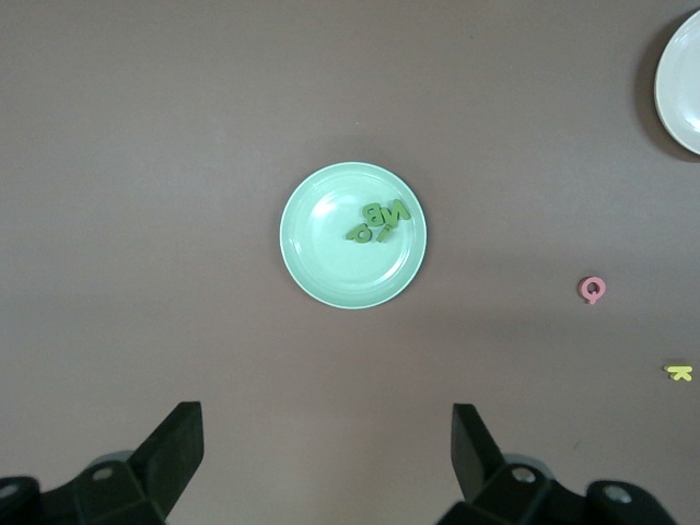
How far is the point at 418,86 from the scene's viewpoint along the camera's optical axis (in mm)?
572

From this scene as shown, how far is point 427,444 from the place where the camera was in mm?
637

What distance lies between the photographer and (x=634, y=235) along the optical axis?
1.925 ft

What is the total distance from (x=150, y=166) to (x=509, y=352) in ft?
1.904

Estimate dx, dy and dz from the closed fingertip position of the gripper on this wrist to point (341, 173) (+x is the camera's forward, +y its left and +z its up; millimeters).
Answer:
(411, 6, 189)

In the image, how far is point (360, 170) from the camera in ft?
1.870

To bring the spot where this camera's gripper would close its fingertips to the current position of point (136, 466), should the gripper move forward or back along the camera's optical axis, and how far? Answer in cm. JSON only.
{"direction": "back", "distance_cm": 5.1}

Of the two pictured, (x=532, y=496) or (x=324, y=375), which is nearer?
(x=532, y=496)

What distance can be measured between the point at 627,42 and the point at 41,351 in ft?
3.100

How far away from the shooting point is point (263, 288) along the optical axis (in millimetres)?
616

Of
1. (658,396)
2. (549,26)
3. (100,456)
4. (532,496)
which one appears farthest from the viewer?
(100,456)

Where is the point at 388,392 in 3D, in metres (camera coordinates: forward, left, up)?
(0.628, -0.052, -0.185)

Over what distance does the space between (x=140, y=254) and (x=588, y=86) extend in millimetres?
668

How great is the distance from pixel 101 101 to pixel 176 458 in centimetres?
62.4

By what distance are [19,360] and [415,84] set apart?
2.349ft

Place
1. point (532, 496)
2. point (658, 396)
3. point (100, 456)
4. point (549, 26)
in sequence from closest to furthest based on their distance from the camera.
1. point (532, 496)
2. point (549, 26)
3. point (658, 396)
4. point (100, 456)

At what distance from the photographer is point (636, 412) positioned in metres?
0.619

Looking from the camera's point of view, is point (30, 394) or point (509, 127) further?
point (30, 394)

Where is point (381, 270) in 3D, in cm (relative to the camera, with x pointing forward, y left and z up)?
(59.7, -3.9, -0.5)

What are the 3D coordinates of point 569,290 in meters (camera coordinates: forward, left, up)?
(0.600, -0.307, -0.033)

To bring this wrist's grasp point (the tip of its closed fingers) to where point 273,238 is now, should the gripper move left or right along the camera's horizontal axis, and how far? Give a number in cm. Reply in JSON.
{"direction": "left", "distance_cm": 10.3}

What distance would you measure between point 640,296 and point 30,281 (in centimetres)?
89.2

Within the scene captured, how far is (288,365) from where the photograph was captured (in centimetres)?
62.9

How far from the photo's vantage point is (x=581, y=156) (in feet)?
1.889

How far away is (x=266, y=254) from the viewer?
0.609m

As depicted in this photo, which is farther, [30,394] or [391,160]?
[30,394]

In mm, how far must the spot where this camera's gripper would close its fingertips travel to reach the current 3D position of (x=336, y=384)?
479
